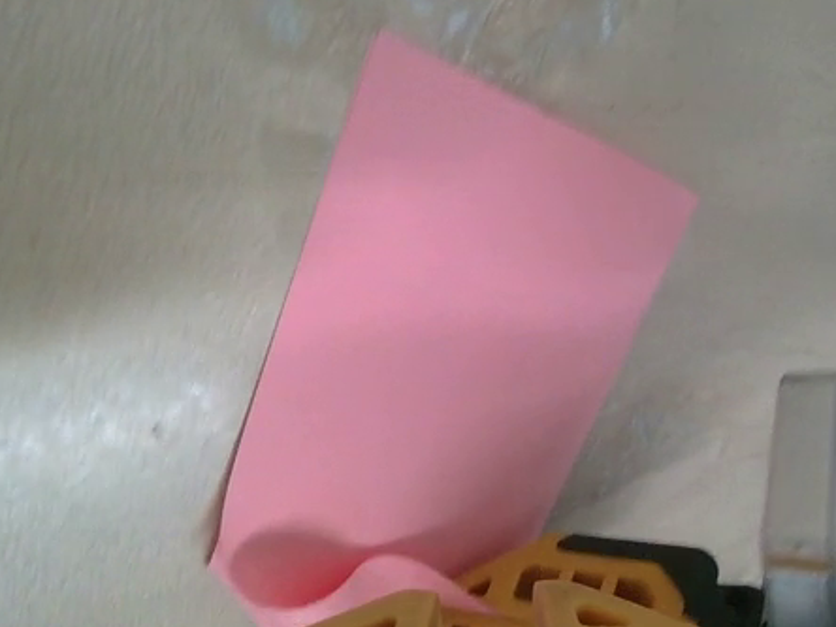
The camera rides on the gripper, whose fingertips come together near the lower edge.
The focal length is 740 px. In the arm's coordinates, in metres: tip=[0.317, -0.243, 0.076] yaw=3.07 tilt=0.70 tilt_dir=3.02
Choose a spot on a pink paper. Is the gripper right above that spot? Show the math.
Pink paper: at (488, 249)
Where the gripper would land: (268, 415)
Gap right in the picture: about 0.051 m
Gap up in the picture: about 0.021 m
Picture right, in the arm's axes = (cos(yaw), sin(yaw)) = (cos(3.07), sin(3.07)) = (-0.997, 0.072)
Picture up, in the arm's axes = (-sin(yaw), cos(yaw)) = (-0.072, -0.997)
Move = gap right * picture right + gap up * picture up = 0.051 * (-0.997, 0.072) + 0.021 * (-0.072, -0.997) = (-0.052, -0.017) m
New position = tip + move = (0.317, -0.243) + (-0.052, -0.017) = (0.265, -0.260) m
Length of the move = sqrt((-0.052)^2 + (-0.017)^2) = 0.055 m
Lined up (within 0.02 m)? 0.055 >= 0.02, so no
